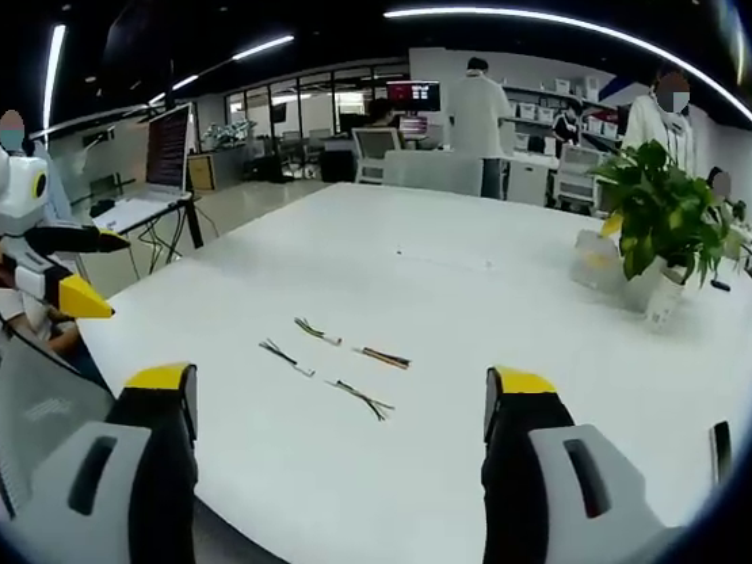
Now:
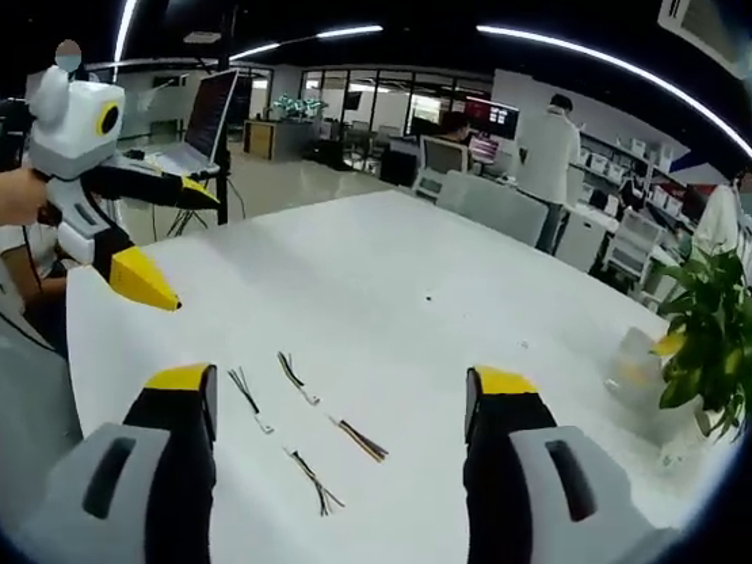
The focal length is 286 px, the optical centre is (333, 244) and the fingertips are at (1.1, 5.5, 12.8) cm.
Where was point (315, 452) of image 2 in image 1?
[353, 376]
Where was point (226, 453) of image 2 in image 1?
[283, 401]
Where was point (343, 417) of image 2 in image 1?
[365, 346]
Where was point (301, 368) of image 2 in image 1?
[316, 323]
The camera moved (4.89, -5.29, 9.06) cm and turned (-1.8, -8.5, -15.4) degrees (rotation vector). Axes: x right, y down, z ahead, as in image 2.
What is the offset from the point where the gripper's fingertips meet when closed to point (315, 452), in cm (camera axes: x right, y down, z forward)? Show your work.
Same point in image 1: (353, 376)
Lens distortion: too large to triangulate
Estimated depth ≈ 23.9 cm
Right of the camera ≈ -1.9 cm
Down from the camera ≈ 21.5 cm
Offset = (right, down, depth) − fingertips = (-1.9, 21.5, 23.9) − (1.1, 5.5, 12.8) = (-3.0, 16.0, 11.1) cm
Is that point where the fingertips would close? no
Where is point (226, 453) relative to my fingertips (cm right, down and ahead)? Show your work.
Same point in image 1: (283, 401)
Lens distortion: too large to triangulate
Estimated depth ≈ 21.9 cm
Right of the camera ≈ -10.9 cm
Down from the camera ≈ 21.3 cm
Offset = (right, down, depth) − fingertips = (-10.9, 21.3, 21.9) − (1.1, 5.5, 12.8) = (-12.0, 15.8, 9.1) cm
Is that point where the fingertips would close? no
